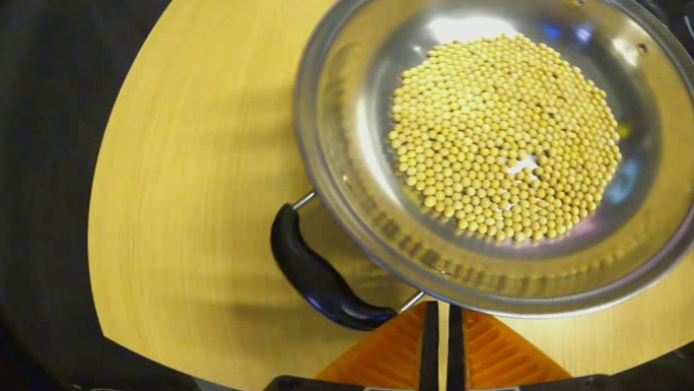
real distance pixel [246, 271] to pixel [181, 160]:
0.124 metres
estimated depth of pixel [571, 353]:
0.163 metres
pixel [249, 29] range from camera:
0.295 metres
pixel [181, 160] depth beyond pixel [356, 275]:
0.052 metres
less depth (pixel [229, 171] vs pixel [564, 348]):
pixel [564, 348]
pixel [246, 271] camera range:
0.229 metres
